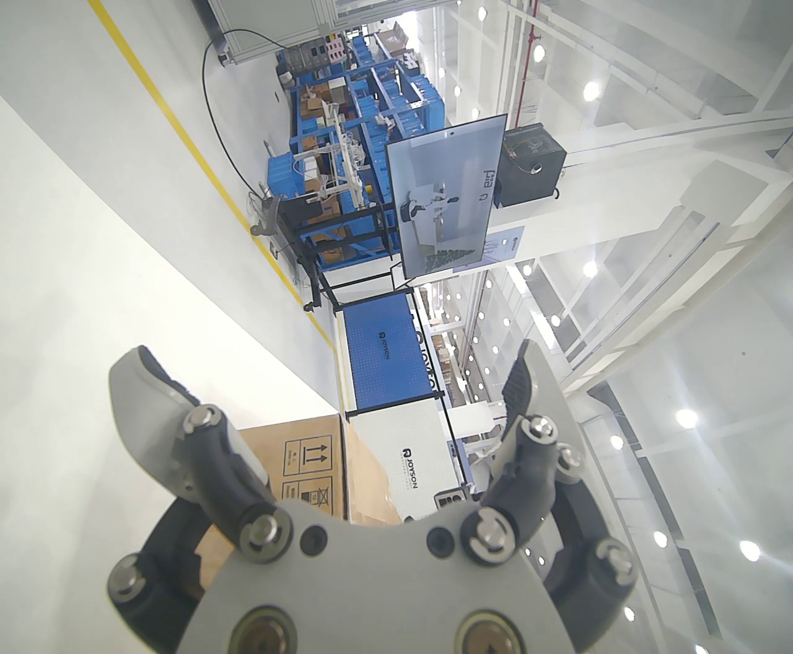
Judging by the image, how wide do you think the hanging screen is in cm? Format: JSON
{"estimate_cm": 82.4}
What's the z-distance of the hanging screen from the camera in cm? Format: JSON
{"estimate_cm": 233.7}
How far off is the hanging screen seen at (x=446, y=192) from the white table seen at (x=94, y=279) in cm? Format: JSON
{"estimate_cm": 248.6}
